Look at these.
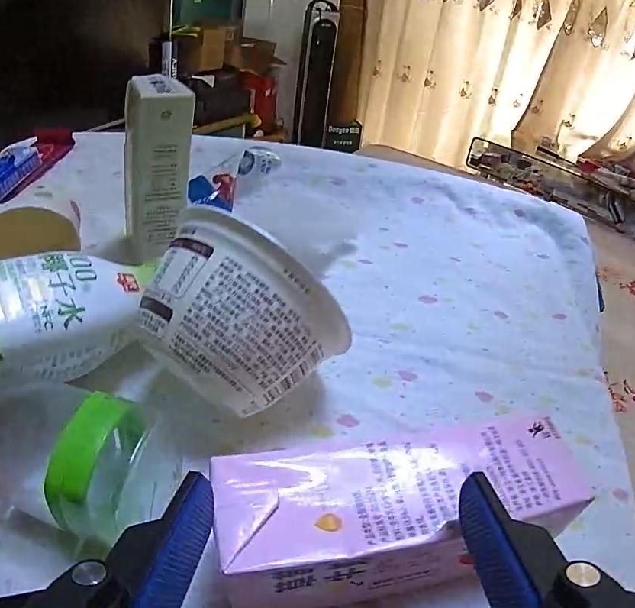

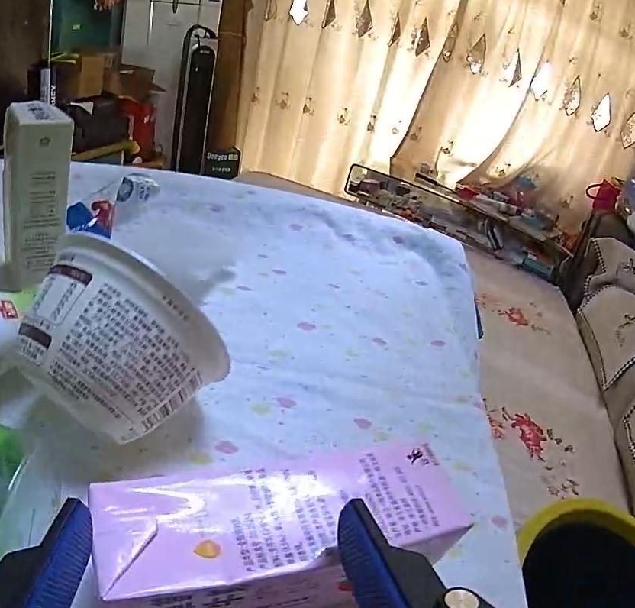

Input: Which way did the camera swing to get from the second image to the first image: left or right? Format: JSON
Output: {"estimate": "left"}
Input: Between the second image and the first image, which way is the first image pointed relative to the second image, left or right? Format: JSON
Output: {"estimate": "left"}
